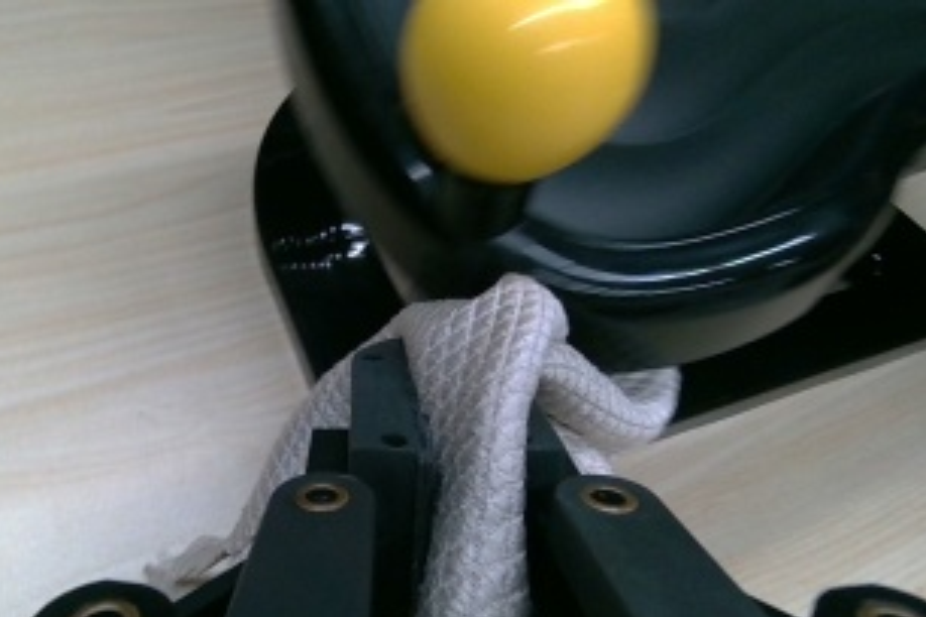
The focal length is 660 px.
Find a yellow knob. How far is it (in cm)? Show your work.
Location: (522, 80)
Opposite edges: (400, 92), (640, 92)
Size in the image = 640 - 400 = 240 px
True size ≈ 3.2 cm
Distance = focal length · true size / size in the image = 660 · 3.2 / 240 = 8.8 cm
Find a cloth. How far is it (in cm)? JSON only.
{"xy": [485, 440], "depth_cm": 8.3}
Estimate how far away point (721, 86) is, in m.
0.14
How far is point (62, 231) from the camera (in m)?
0.24
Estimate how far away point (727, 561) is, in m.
0.20
